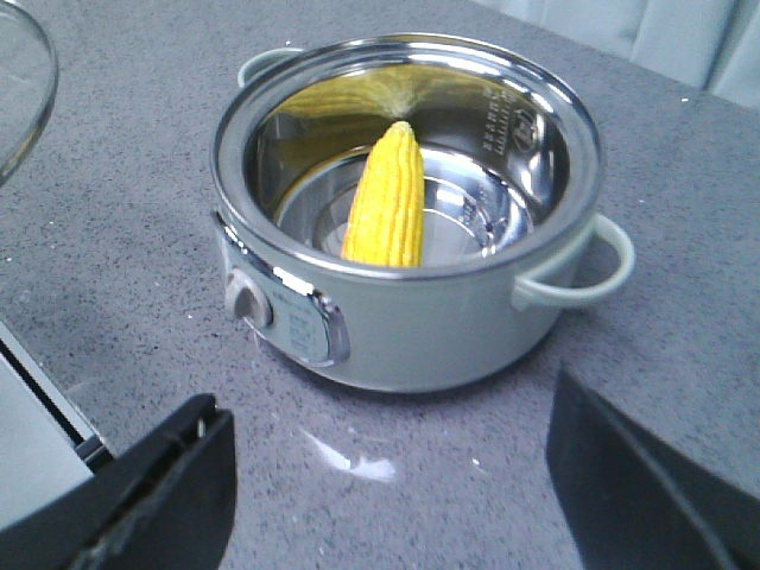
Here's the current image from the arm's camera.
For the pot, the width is 8.3 inches.
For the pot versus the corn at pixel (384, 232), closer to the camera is the corn.
